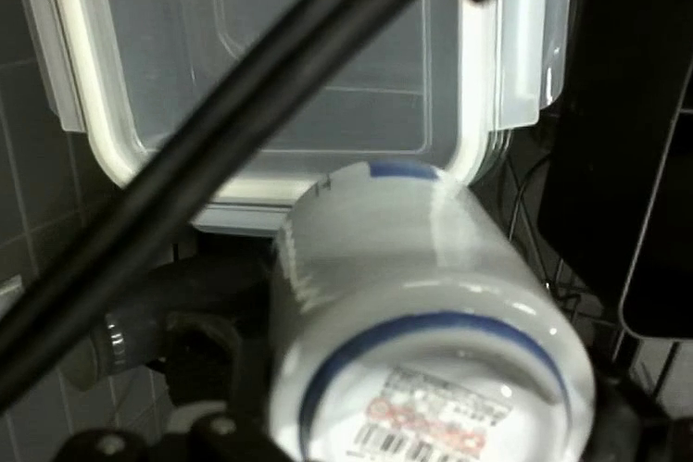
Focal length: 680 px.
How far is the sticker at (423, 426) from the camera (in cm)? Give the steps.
Actual span ≈ 2.7 cm
Edge pixels: (367, 407), (483, 446)
Apparent span = √((483 − 367)² + (446 − 407)²) = 122 px
Depth = focal length × actual span / apparent span = 680 × 2.7 / 122 = 15.0 cm
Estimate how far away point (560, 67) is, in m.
0.239
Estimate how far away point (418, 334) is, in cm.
13.3
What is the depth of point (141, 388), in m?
0.575
